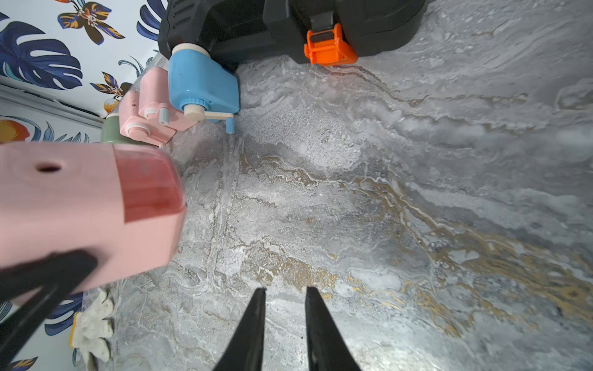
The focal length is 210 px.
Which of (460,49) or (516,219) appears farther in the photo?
(460,49)

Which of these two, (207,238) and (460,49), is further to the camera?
(207,238)

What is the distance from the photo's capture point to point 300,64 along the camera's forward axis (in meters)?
0.255

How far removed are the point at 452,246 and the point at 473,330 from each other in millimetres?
49

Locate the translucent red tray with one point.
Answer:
(149,189)

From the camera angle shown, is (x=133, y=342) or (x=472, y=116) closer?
(x=472, y=116)

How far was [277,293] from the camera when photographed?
0.222 metres

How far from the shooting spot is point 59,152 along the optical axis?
110 mm

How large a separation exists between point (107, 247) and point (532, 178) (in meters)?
0.259

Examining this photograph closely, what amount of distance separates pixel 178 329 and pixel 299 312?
0.214 meters

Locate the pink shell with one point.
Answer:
(64, 198)

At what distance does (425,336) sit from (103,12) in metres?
0.791

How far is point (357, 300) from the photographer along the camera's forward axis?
17.8 centimetres

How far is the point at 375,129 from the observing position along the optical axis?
192 millimetres

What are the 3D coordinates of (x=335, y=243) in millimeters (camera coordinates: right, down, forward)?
(45, 54, 196)

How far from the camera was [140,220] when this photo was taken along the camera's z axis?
12.0 centimetres

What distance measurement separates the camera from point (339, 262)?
0.627ft

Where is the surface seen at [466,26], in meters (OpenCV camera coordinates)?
(0.143, -0.114, 0.164)

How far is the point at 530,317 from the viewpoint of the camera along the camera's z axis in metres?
0.123
